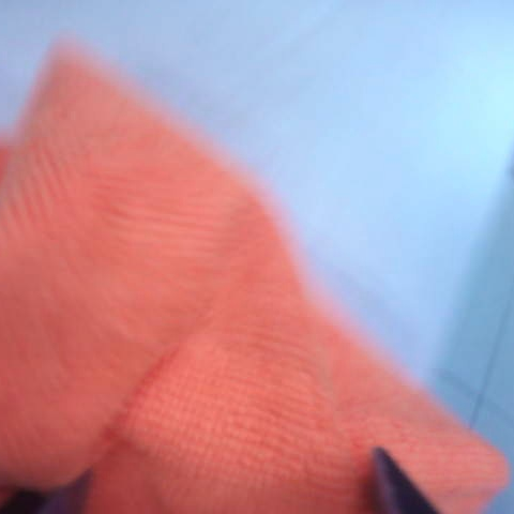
**Question:** how far forward along the gripper's pointing direction is the orange rag at (191,354) relative to the finger tips
**Answer:** 17 millimeters

**Question:** Sideways and up-down adjustment to point the claw at the orange rag at (191,354)?
**Answer:** 9 millimeters to the left, then 10 millimeters up

